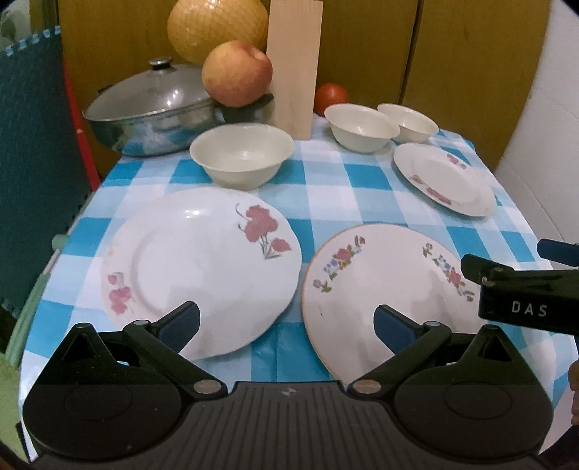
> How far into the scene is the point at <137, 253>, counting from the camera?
0.217 metres
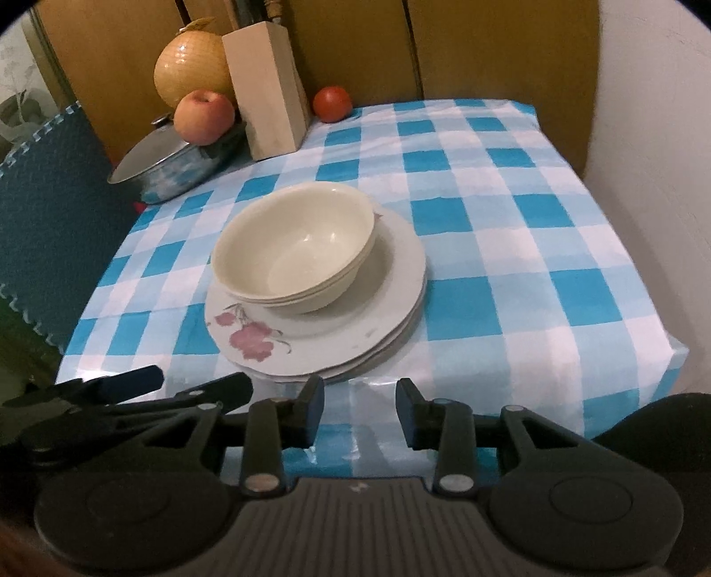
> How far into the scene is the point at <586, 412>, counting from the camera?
0.174 metres
